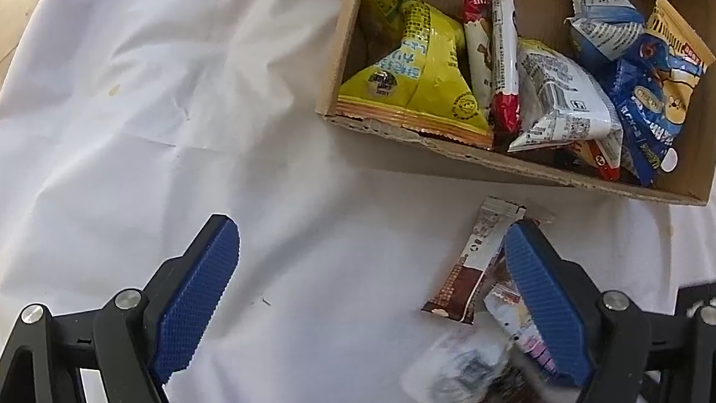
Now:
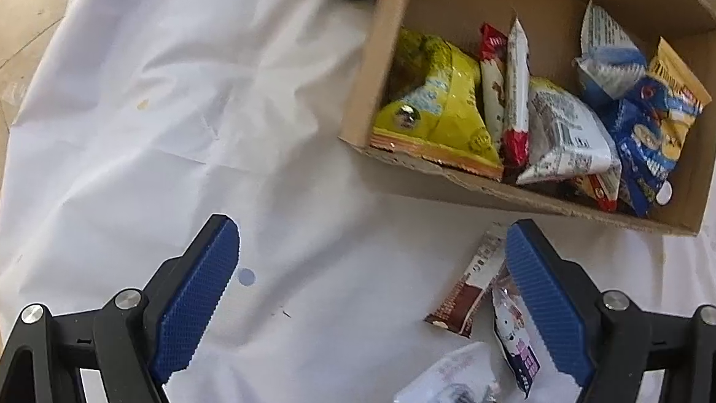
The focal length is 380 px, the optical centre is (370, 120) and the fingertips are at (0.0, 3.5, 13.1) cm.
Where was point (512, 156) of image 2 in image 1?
[502, 122]
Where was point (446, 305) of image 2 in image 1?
[445, 291]
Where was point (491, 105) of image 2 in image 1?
[477, 69]
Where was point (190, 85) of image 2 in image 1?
[161, 67]
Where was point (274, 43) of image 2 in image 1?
[246, 17]
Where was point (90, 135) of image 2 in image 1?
[64, 126]
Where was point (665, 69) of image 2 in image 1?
[665, 25]
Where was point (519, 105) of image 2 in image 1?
[507, 67]
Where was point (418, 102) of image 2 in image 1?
[393, 66]
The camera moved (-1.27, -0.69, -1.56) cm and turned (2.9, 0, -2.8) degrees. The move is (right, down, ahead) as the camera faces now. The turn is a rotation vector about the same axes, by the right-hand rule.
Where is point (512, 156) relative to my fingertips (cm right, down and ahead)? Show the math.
In image 1: (502, 122)
Lens distortion: too large to triangulate
Depth ≈ 21.3 cm
Right of the camera ≈ 8.4 cm
Down from the camera ≈ 2.2 cm
Offset = (right, down, depth) - fingertips = (8.4, 2.2, 21.3) - (0.0, 3.5, 13.1) = (8.4, -1.3, 8.2) cm
If I closed now, would that point be between the fingertips? no
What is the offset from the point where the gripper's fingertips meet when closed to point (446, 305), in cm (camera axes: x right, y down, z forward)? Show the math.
In image 1: (445, 291)
Lens distortion: too large to triangulate
Depth ≈ 21.6 cm
Right of the camera ≈ 4.8 cm
Down from the camera ≈ 11.7 cm
Offset = (right, down, depth) - fingertips = (4.8, 11.7, 21.6) - (0.0, 3.5, 13.1) = (4.8, 8.2, 8.5) cm
If I closed now, would that point be between the fingertips? no
